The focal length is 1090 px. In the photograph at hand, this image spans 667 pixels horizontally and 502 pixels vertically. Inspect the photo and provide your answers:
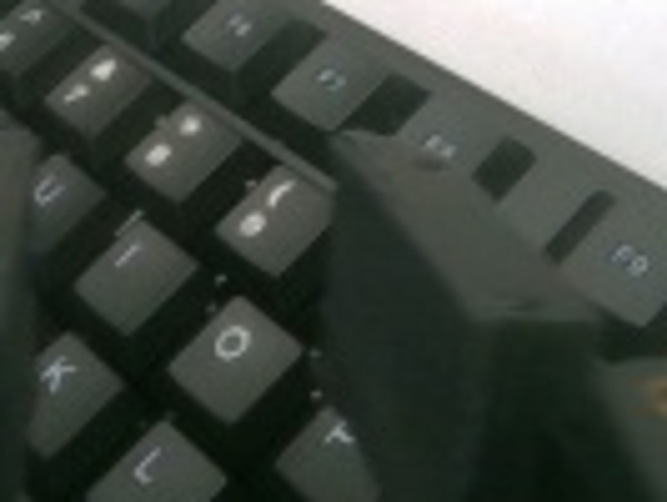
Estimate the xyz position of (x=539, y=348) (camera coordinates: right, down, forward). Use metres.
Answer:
(0.013, 0.006, 0.076)

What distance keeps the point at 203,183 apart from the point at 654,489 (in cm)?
9.8

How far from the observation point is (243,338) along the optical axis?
14.3cm

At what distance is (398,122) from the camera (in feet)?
0.520

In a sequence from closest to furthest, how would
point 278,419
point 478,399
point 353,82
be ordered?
point 478,399, point 278,419, point 353,82

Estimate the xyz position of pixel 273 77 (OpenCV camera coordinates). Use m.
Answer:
(-0.009, -0.026, 0.167)

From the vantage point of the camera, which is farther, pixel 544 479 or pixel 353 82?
pixel 353 82

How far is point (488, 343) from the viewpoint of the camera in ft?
0.247

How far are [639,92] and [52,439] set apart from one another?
10.8cm

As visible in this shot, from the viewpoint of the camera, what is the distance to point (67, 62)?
17.2 centimetres

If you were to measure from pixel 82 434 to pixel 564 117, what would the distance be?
0.093 meters

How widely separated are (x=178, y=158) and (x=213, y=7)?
29 millimetres

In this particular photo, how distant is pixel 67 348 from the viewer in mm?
144

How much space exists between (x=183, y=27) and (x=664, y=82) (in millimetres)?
77

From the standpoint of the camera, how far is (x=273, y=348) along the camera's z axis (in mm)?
142

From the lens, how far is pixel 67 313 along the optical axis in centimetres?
15.0

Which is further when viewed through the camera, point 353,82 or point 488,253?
point 353,82

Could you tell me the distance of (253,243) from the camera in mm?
150

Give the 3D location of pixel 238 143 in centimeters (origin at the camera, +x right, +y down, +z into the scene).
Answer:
(-1.4, -1.6, 15.8)

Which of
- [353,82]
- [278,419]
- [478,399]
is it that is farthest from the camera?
[353,82]

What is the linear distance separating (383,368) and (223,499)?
5.1 cm

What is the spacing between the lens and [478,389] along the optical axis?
0.076 meters
